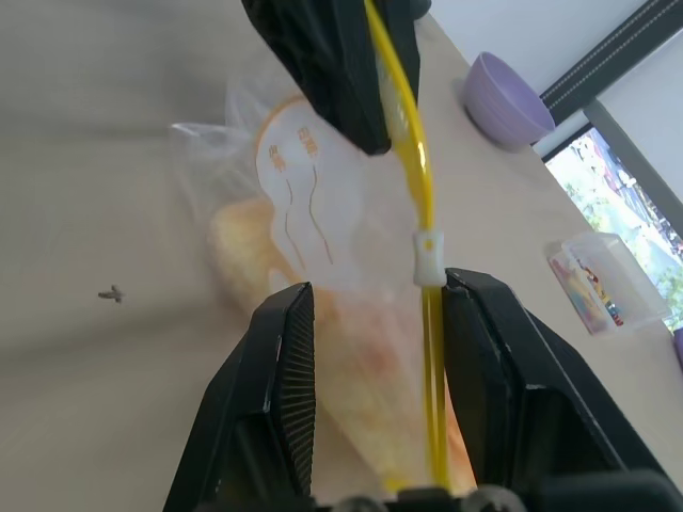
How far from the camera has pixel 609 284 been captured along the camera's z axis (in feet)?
1.395

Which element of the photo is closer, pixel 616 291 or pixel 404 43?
pixel 404 43

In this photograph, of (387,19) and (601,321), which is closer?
(387,19)

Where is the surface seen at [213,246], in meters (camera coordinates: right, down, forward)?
(-0.051, -0.004, 0.175)

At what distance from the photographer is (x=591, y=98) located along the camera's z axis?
718mm

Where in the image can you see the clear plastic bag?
[320, 267]

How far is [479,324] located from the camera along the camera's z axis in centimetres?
7.0

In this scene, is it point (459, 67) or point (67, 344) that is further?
point (459, 67)

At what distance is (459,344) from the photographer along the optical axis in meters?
0.076

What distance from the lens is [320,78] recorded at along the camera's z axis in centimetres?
10.2

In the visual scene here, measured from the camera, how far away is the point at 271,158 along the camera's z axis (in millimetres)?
171

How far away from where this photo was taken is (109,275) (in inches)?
5.96

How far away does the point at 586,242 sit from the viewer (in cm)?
41.8

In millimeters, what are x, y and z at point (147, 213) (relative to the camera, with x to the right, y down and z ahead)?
(-77, -18, 172)

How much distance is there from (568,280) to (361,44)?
0.382 metres

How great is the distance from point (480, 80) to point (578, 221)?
0.753 feet

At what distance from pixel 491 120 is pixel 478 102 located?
0.084ft

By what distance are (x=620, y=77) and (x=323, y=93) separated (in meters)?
0.802
